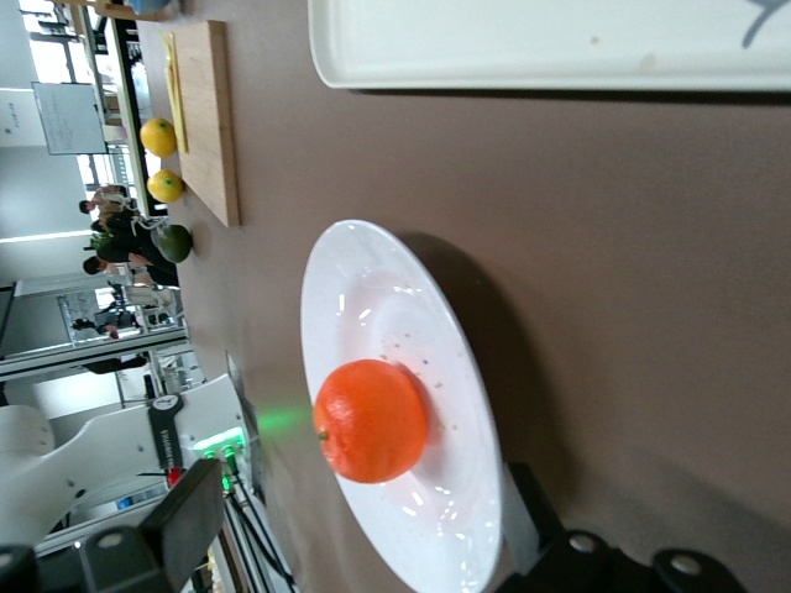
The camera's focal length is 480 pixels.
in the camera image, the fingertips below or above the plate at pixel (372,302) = below
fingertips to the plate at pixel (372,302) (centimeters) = 15.7
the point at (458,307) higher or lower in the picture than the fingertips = higher
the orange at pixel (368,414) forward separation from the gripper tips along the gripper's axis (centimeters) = 10.3
